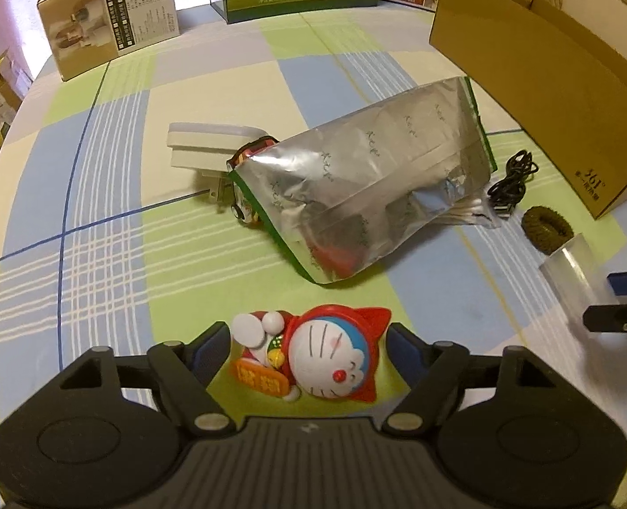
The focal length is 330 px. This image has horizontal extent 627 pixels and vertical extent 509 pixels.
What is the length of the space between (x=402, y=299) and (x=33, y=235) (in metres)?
0.290

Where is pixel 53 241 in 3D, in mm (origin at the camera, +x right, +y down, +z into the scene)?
(-203, -9, 199)

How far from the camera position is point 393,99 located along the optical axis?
188 mm

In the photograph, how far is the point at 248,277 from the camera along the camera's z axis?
199 millimetres

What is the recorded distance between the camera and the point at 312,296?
195 millimetres

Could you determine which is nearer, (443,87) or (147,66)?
(443,87)

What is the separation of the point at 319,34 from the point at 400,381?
1.373 feet

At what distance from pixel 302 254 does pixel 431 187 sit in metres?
0.083

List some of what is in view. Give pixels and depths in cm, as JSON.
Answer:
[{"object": "silver foil bag", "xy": [363, 188], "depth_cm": 16.9}, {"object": "white charger", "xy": [204, 144], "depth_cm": 17.9}, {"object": "cup", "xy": [571, 267], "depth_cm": 18.7}]

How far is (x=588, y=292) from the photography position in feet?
0.588

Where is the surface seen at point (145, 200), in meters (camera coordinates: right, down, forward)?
(-0.126, -0.040, 0.223)

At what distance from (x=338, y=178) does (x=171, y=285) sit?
0.120 m

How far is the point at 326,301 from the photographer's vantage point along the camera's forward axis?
19.3 centimetres

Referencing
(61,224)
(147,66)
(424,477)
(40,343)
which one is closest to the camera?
(424,477)

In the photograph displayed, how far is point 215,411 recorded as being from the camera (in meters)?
0.064

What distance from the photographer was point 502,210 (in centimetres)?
22.8

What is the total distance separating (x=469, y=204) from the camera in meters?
0.218

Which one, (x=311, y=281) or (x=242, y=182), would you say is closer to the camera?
(x=242, y=182)
